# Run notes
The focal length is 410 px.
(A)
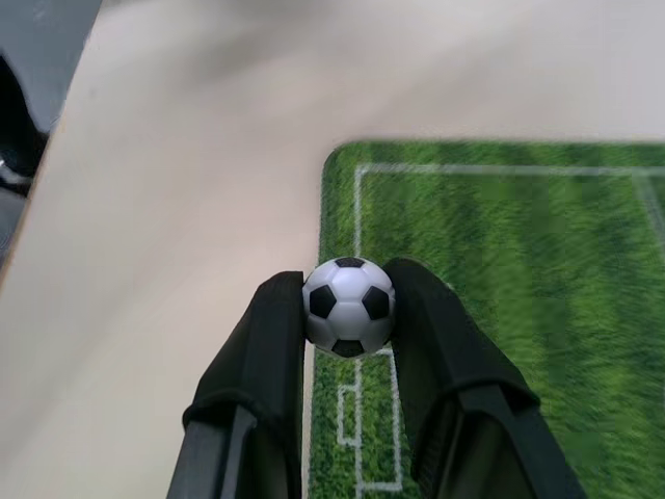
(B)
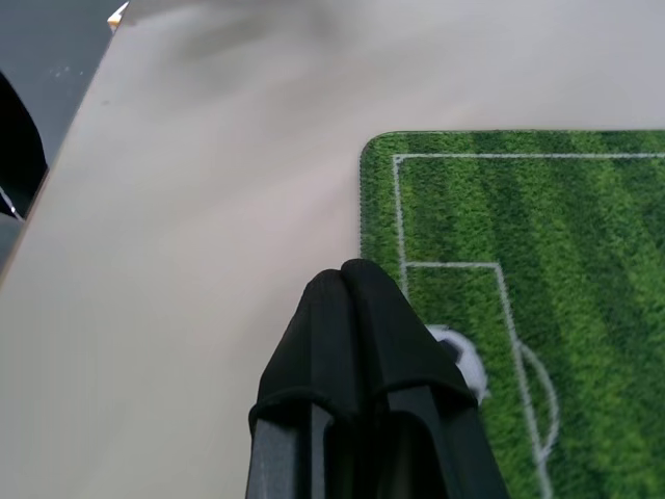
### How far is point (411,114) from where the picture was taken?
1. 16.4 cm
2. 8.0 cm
1

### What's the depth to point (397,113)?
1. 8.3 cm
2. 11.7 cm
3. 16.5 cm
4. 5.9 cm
3

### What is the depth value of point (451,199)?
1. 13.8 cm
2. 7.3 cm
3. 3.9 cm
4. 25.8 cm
1

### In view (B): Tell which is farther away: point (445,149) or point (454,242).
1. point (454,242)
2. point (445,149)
2

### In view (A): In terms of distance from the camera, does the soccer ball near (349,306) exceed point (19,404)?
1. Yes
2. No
2

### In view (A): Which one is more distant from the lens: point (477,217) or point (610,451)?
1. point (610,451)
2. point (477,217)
2

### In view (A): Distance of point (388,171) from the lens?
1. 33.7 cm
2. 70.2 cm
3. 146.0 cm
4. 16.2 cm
4

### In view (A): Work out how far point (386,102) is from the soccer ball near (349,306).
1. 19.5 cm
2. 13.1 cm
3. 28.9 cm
2

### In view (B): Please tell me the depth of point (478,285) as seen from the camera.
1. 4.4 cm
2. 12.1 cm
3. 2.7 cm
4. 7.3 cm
2

